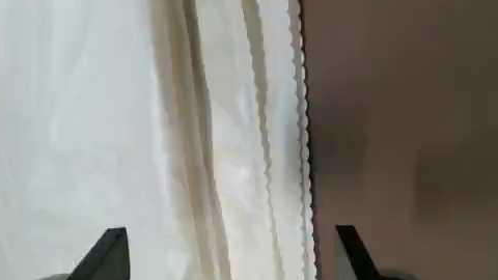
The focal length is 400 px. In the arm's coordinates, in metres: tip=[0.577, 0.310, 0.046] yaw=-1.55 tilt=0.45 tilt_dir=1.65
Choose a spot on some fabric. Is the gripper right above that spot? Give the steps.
Fabric: at (113, 75)
Going straight down, the gripper lands at: (278, 194)
Gap right in the picture ≈ -0.098 m
Gap up in the picture ≈ 0.055 m
Picture right, in the arm's axes = (cos(yaw), sin(yaw)) = (cos(-1.55), sin(-1.55)) = (0.021, -1.000)
Picture up, in the arm's axes = (-sin(yaw), cos(yaw)) = (1.000, 0.021)
Move = gap right * picture right + gap up * picture up = -0.098 * (0.021, -1.000) + 0.055 * (1.000, 0.021) = (0.053, 0.099) m
Goal = tip + move = (0.577, 0.310) + (0.053, 0.099) = (0.630, 0.409) m
Length of the move = sqrt(0.053^2 + 0.099^2) = 0.112 m
Lined up (within 0.02 m)? 0.112 >= 0.02, so no
